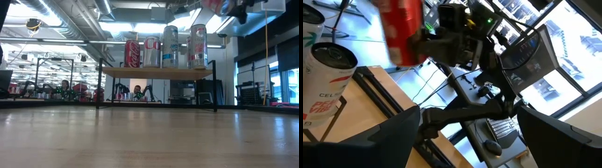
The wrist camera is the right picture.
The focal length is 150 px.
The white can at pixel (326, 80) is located 21.2 cm from the end effector's fingertips.
